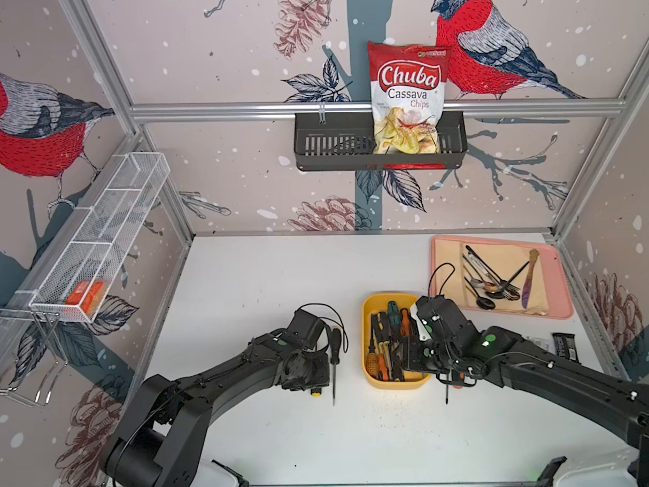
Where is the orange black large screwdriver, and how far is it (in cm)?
(461, 388), 89.3 cm
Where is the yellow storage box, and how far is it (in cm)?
(387, 318), 99.6 cm
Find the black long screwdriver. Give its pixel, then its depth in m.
(335, 345), 0.949 m
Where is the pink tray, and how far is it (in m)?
(508, 277), 1.112 m
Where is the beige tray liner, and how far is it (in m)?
(479, 275), 1.113 m
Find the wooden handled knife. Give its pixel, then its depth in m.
(534, 253), 1.165 m
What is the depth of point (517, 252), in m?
1.168
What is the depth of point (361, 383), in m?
0.914
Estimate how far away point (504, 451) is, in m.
0.831
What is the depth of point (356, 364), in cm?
93.9
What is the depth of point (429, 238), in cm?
121.3
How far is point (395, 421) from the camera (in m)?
0.862
